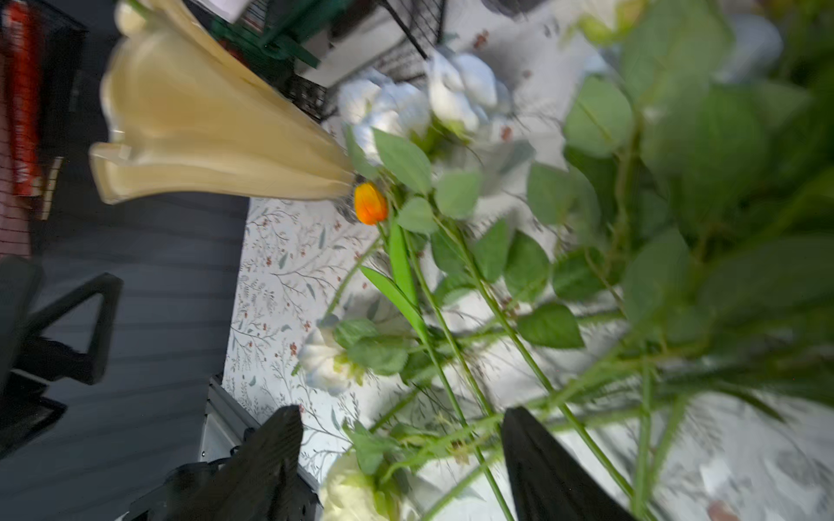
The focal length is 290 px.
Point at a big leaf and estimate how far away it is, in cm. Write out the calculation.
Position in the image: (548, 328)
Endpoints: (550, 302), (550, 347)
Apparent size = 347 - 302 = 45 px
True size ≈ 2.8 cm
Distance = focal length × true size / apparent size = 290 × 2.8 / 45 = 18.0 cm
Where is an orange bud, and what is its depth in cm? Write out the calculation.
Position in the image: (369, 201)
Endpoints: (365, 182), (375, 224)
Apparent size = √((375 - 365)² + (224 - 182)²) = 43 px
True size ≈ 4.3 cm
Distance = focal length × true size / apparent size = 290 × 4.3 / 43 = 29.0 cm
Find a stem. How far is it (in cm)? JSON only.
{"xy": [366, 255], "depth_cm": 34.5}
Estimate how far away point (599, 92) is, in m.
0.155
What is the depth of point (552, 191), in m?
0.219
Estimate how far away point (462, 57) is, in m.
0.221
